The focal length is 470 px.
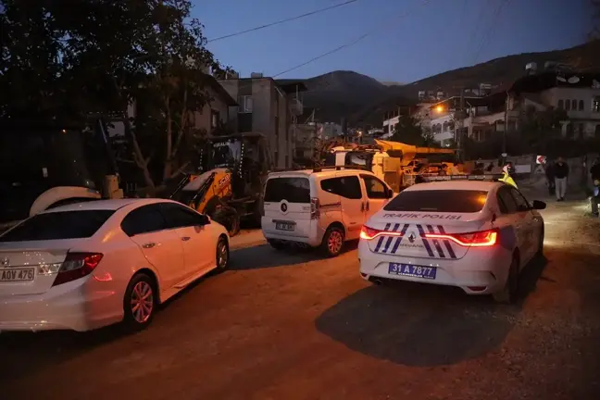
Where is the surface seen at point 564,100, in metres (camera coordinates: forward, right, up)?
(54.75, 30.56, 11.51)

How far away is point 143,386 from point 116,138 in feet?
33.9

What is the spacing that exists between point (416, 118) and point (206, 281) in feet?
181

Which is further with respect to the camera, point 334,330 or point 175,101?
point 175,101

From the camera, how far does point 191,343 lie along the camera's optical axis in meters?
4.98

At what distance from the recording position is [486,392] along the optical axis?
3.80 m

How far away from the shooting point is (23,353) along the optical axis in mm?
4922

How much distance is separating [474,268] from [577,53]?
26.8 feet

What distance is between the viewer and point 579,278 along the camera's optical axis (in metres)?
7.24

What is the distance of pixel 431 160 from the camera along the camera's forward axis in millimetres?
23312

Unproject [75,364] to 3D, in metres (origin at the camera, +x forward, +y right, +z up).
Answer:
(4.57, -2.16, -1.58)

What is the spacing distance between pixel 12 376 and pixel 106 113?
10156mm

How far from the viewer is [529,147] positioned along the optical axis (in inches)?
1770

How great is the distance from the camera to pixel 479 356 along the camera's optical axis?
4.48m

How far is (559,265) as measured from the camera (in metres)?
8.13

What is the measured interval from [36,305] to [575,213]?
15.7 m

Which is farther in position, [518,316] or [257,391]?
[518,316]

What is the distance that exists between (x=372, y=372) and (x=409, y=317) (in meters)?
1.63

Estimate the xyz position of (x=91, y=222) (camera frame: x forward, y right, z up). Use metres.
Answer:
(5.43, -2.39, -0.26)

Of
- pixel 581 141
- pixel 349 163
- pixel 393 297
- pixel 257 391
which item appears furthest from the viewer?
pixel 581 141

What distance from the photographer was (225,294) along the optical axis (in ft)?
22.3

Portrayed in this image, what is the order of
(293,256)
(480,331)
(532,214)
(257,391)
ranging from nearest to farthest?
(257,391)
(480,331)
(532,214)
(293,256)

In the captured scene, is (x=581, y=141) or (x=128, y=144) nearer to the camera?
(x=128, y=144)
